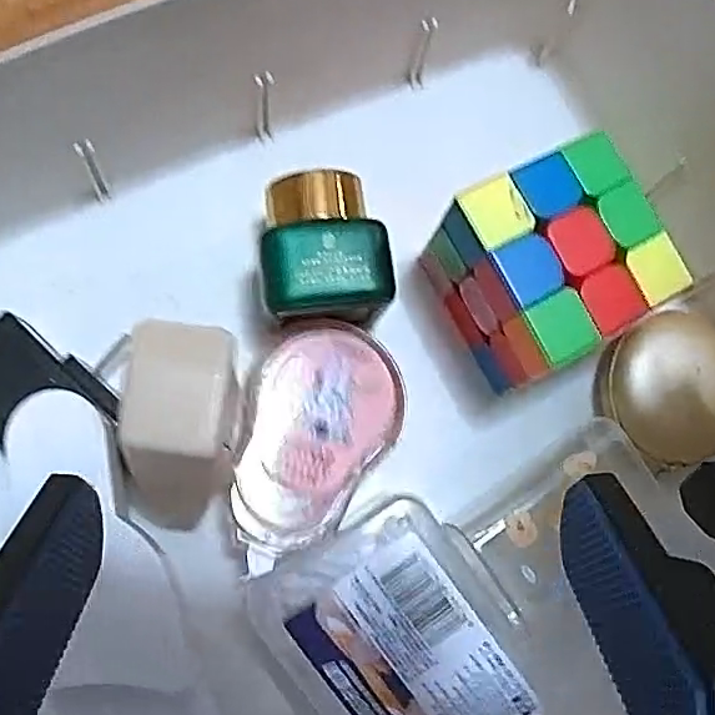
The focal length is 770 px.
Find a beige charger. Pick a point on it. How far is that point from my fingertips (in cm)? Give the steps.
Where the fingertips would meet: at (322, 486), depth ≈ 13.1 cm
Beige charger: at (180, 408), depth ≈ 17.3 cm
Ahead = object depth - fingertip depth = 17.3 - 13.1 = 4.2 cm
Right of the fingertips ≈ -3.3 cm
Down from the fingertips ≈ -0.7 cm
Straight-line distance = sqrt(ahead^2 + right^2 + down^2) = sqrt(4.2^2 + (-3.3)^2 + (-0.7)^2) = 5.4 cm
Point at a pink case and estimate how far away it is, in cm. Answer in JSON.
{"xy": [323, 427], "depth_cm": 21.6}
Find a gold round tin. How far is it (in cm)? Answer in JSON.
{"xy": [673, 383], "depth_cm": 22.6}
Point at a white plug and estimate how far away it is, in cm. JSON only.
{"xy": [136, 714], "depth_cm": 17.9}
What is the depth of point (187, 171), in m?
0.248
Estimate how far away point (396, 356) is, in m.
0.239
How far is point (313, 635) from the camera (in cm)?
18.6
